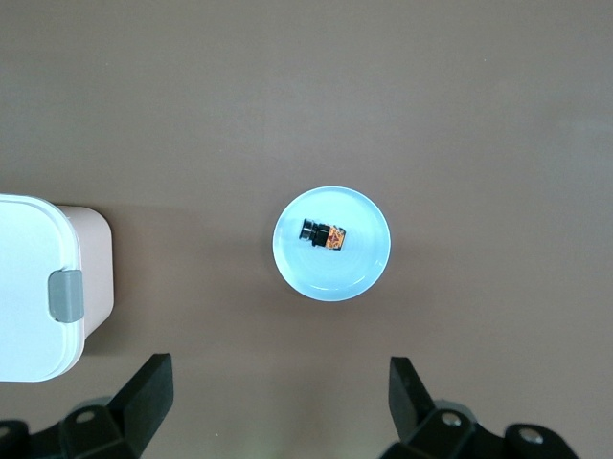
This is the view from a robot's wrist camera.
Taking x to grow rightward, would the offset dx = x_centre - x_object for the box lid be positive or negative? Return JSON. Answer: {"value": "positive"}
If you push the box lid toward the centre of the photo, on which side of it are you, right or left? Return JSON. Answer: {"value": "left"}
